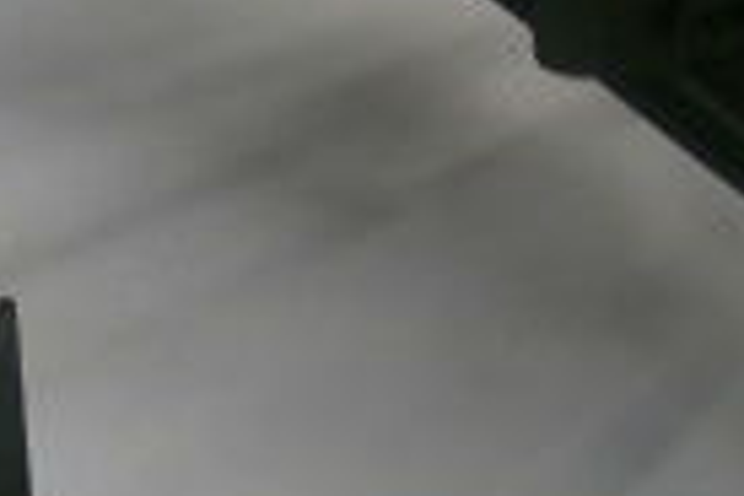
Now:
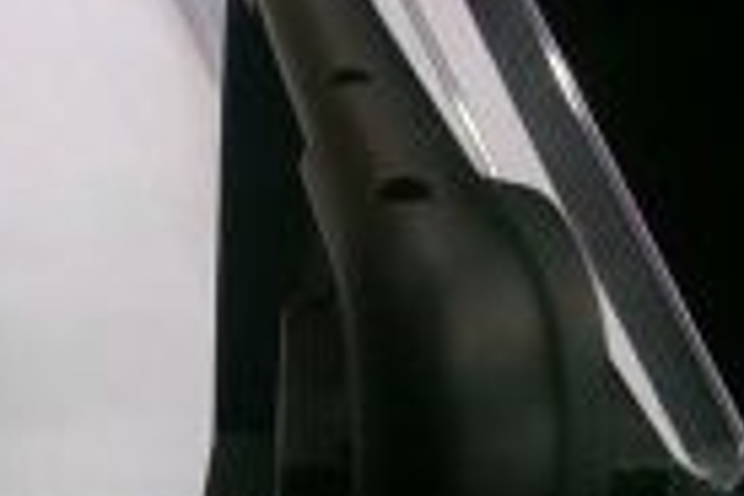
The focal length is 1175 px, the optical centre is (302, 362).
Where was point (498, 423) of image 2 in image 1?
moved
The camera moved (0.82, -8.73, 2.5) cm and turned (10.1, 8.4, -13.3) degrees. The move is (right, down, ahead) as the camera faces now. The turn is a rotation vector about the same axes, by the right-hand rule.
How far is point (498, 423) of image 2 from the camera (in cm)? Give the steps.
Same point in image 1: it moved, so can't triangulate
Estimated depth ≈ 7.6 cm
